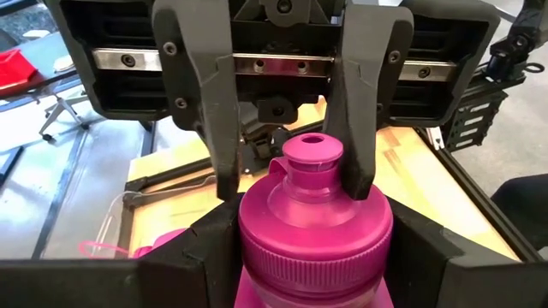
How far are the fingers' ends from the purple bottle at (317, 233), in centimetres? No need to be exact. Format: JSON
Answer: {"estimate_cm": 2}
